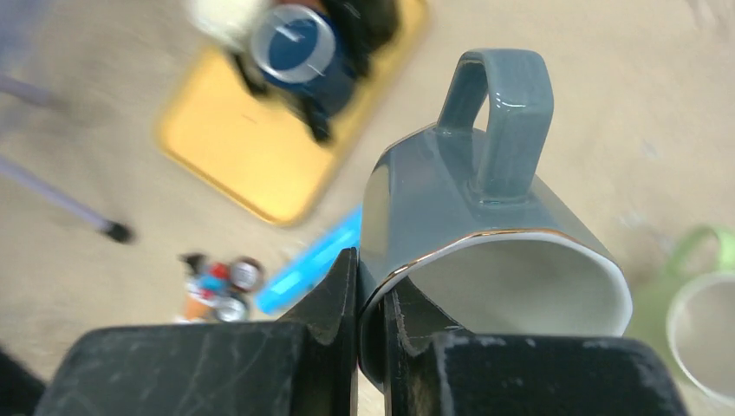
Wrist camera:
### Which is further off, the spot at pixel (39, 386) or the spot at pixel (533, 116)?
The spot at pixel (39, 386)

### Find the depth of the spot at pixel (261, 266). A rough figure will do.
41 centimeters

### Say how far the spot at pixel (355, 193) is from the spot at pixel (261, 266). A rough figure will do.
13 centimeters

